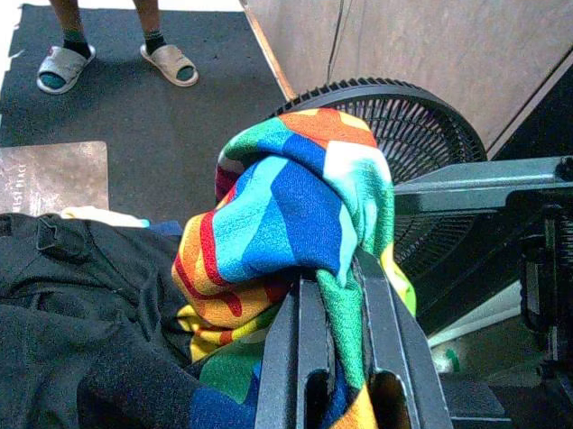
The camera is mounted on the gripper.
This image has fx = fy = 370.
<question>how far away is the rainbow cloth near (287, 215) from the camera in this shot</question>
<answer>~9.3 centimeters</answer>
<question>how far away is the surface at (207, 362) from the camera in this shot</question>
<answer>~12.2 centimeters</answer>
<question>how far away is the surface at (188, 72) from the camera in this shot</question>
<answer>~119.1 centimeters</answer>
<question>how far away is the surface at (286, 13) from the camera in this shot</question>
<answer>~113.9 centimeters</answer>
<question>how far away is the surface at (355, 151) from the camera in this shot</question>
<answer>~10.9 centimeters</answer>
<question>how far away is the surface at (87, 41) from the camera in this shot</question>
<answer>~125.2 centimeters</answer>
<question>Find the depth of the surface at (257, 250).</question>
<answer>~9.3 centimeters</answer>
